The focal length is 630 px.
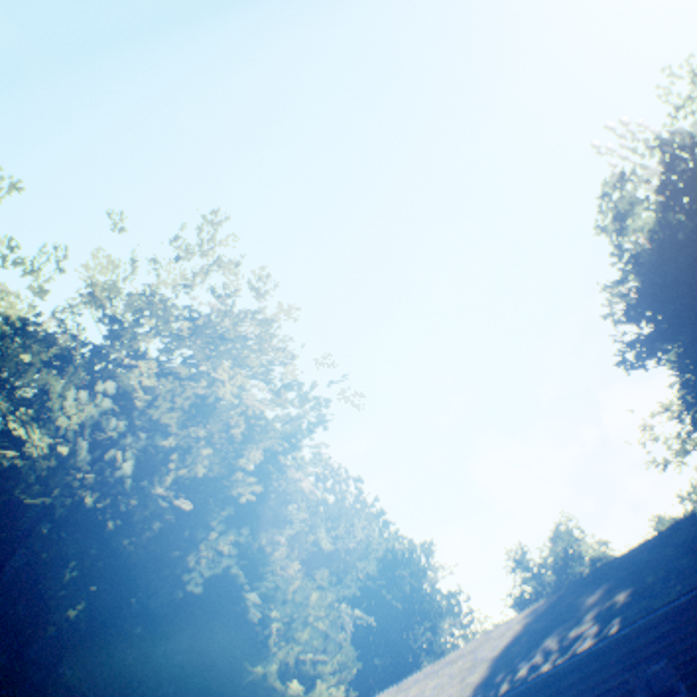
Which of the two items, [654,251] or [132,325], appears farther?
[654,251]

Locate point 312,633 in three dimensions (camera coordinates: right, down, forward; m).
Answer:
(-1.09, 9.10, 19.82)

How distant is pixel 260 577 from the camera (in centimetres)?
1967

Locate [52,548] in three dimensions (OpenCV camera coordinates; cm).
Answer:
(-733, 504, 1617)

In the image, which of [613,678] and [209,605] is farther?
[209,605]

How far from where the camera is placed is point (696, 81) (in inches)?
1368

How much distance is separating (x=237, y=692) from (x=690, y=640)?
1242 centimetres

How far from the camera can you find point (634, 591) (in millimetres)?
15184

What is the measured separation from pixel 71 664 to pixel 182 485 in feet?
22.0

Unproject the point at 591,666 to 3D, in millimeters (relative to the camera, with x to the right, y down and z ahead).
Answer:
(5947, 7761, 14594)

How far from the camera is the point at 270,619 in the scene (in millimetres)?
19524

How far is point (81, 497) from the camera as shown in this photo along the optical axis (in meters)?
13.9

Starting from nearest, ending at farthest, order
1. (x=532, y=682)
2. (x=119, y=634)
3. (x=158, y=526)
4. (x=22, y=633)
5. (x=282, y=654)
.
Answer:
(x=158, y=526)
(x=532, y=682)
(x=22, y=633)
(x=282, y=654)
(x=119, y=634)

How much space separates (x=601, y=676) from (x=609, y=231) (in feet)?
95.1

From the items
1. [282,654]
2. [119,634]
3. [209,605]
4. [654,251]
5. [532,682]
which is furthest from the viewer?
[654,251]

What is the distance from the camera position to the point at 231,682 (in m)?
17.9

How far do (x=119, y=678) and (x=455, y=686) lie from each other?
30.3ft

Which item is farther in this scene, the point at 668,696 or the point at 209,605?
the point at 668,696

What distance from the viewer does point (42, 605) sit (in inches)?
642

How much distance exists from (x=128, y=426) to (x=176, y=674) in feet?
28.9

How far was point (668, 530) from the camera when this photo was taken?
18729 millimetres

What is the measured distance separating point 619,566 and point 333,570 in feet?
45.0

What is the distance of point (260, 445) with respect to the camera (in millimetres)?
17796
